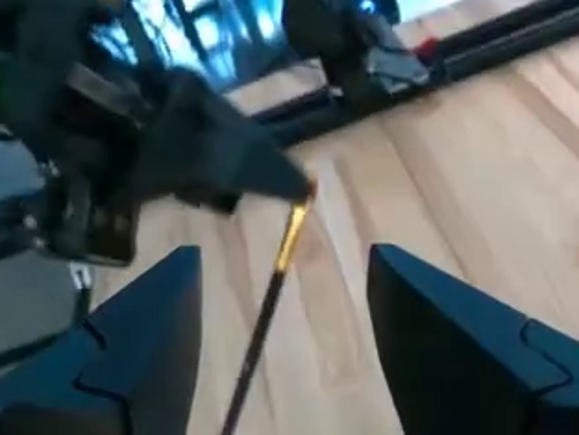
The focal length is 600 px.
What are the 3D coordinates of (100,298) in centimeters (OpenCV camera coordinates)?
(-20.9, 8.9, 65.9)

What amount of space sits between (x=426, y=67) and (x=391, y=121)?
0.08 m

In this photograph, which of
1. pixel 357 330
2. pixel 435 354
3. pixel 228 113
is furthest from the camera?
pixel 357 330

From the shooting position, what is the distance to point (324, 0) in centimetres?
61.7

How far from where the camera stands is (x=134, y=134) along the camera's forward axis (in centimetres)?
26.3

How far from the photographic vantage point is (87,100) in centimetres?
24.3

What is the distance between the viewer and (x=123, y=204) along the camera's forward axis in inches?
11.08

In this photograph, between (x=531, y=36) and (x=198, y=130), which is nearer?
(x=198, y=130)

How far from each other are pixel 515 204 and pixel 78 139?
1.404 ft

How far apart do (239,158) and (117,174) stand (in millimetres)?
57

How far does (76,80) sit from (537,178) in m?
0.47

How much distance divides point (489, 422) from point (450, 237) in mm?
507

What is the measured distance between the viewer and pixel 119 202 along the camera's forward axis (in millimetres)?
280

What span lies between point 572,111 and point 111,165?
20.24 inches

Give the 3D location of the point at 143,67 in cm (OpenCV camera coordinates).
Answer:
(-6.7, -6.9, 26.9)

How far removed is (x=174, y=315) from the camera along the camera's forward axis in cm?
8.0

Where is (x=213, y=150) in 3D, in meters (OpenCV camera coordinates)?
(-0.035, -0.030, 0.270)

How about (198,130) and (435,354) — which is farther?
(198,130)

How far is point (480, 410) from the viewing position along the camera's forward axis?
0.07 meters

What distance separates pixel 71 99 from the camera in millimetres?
236

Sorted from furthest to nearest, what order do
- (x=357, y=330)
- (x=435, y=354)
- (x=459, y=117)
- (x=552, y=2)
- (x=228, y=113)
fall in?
(x=552, y=2)
(x=459, y=117)
(x=357, y=330)
(x=228, y=113)
(x=435, y=354)

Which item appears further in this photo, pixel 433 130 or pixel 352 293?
pixel 433 130

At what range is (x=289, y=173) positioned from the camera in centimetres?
26.6
